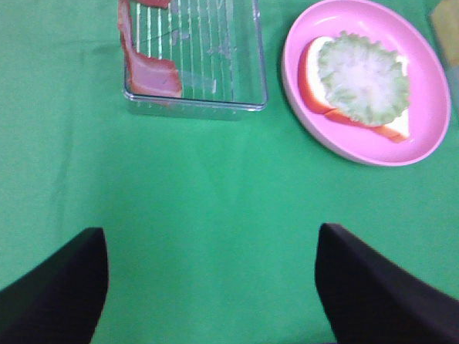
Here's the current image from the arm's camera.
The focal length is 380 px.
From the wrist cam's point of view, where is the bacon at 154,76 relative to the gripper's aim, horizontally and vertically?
Left 0.052 metres / up 0.009 metres.
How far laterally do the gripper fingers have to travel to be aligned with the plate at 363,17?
Right 0.193 metres.
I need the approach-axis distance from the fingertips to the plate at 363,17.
About 0.393 metres.
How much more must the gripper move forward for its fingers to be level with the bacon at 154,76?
About 0.281 metres.
